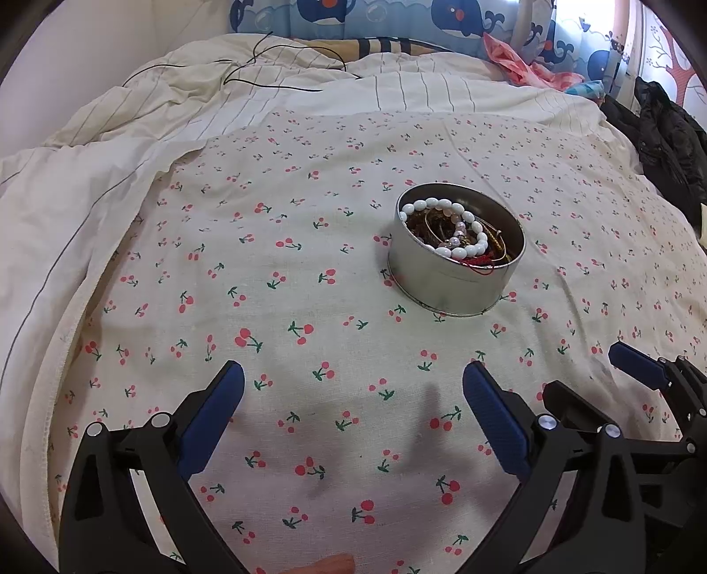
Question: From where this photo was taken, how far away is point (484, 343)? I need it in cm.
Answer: It's about 15.7 centimeters away.

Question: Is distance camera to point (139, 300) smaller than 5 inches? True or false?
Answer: False.

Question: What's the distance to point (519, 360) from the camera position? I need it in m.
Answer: It's roughly 0.149 meters from the lens.

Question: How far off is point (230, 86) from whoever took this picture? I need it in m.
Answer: It's about 0.498 meters away.

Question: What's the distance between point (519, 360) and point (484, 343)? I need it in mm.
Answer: Estimated: 29 millimeters.

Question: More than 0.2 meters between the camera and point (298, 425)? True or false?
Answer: False.

